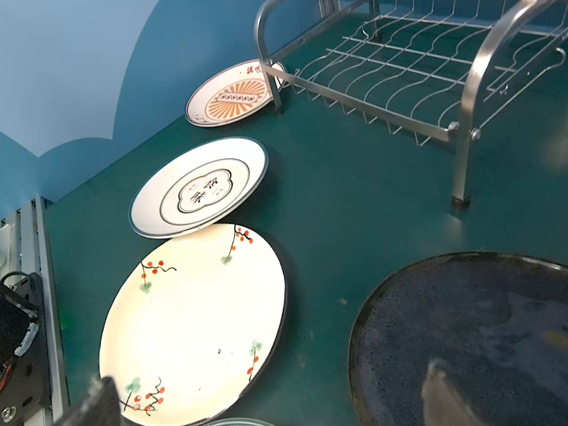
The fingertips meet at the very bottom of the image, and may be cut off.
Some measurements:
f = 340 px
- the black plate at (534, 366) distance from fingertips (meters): 0.228
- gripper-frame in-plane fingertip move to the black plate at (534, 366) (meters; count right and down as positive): 0.181, 0.106
